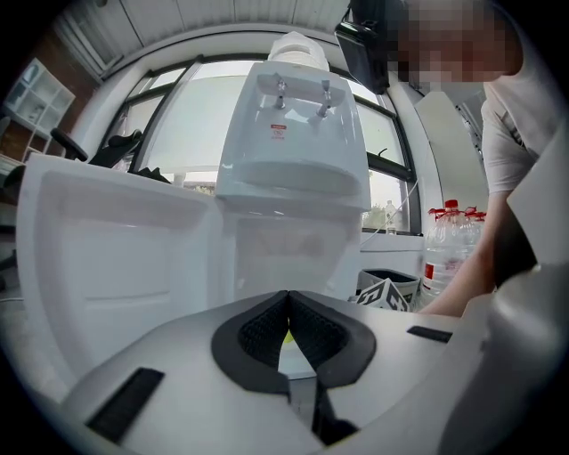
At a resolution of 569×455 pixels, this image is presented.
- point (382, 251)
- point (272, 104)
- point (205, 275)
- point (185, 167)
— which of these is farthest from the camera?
point (185, 167)

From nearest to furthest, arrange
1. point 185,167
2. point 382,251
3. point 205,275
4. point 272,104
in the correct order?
1. point 205,275
2. point 272,104
3. point 382,251
4. point 185,167

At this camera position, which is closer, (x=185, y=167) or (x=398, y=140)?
(x=185, y=167)

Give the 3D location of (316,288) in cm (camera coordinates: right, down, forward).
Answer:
(7.1, 13.6, 27.7)

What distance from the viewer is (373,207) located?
103.7cm

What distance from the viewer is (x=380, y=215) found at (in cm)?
104.6

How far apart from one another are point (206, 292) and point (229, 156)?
24.1 cm

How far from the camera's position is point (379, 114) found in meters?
1.080

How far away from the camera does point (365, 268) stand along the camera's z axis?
591mm

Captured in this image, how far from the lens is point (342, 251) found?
0.274 metres

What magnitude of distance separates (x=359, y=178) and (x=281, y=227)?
18.3cm

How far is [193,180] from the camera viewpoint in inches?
32.96

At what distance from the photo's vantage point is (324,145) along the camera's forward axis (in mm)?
260

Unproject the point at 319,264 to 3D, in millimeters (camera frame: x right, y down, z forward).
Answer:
(73, 79, 274)

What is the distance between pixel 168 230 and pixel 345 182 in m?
0.300

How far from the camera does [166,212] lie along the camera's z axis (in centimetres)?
16.0

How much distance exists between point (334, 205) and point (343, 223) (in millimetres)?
63

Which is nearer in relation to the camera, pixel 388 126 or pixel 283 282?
pixel 283 282

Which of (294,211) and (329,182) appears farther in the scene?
(294,211)

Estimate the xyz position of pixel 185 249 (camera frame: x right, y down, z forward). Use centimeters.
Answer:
(-16.5, 3.8, 19.4)

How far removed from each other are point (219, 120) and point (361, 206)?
1262mm

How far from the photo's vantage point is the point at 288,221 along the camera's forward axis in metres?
0.260

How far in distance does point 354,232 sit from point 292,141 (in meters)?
0.237
